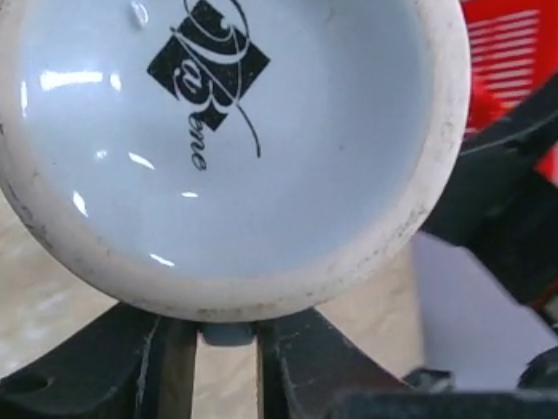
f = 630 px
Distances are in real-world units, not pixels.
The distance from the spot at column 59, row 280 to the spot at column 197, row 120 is 390 millimetres.
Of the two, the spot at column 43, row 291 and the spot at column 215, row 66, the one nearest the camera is the spot at column 215, row 66.
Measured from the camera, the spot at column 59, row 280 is 442 millimetres away.
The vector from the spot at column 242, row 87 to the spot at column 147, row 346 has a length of 37 millimetres.
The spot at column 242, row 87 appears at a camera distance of 83 millimetres.
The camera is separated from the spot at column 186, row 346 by 110 millimetres.
